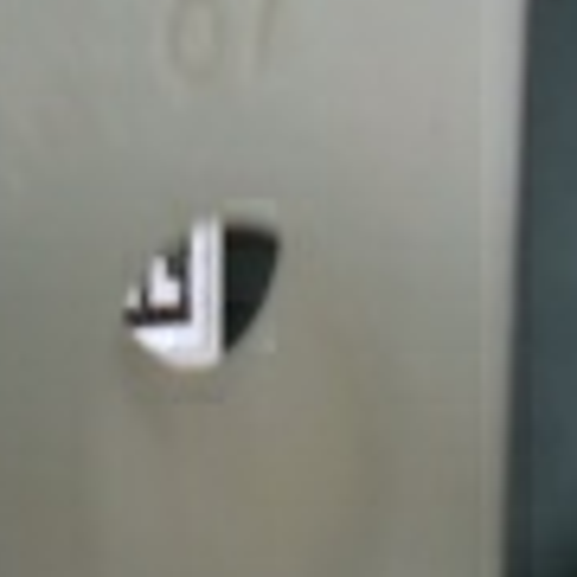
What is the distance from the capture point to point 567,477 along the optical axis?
0.25 m

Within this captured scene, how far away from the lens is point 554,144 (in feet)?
0.76

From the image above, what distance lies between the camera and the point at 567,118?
0.23m

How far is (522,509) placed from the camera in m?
0.25
